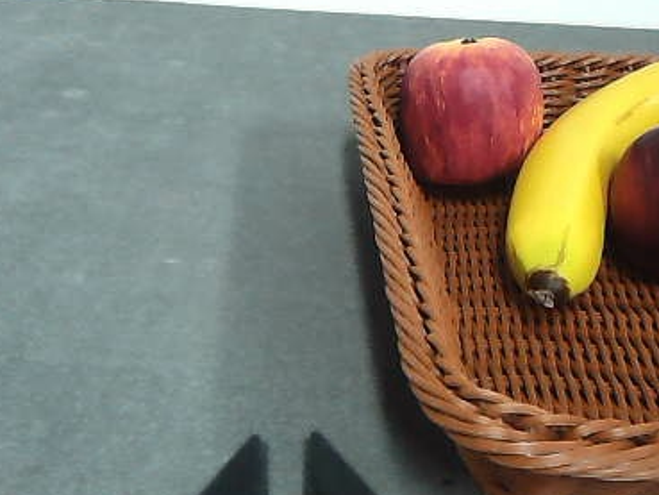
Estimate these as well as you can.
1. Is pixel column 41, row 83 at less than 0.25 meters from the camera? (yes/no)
No
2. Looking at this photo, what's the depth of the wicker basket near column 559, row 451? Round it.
About 0.21 meters
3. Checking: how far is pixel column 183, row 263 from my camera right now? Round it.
About 0.36 meters
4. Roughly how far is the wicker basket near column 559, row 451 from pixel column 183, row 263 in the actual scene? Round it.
About 0.20 meters
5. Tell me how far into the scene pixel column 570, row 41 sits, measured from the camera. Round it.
About 0.70 meters
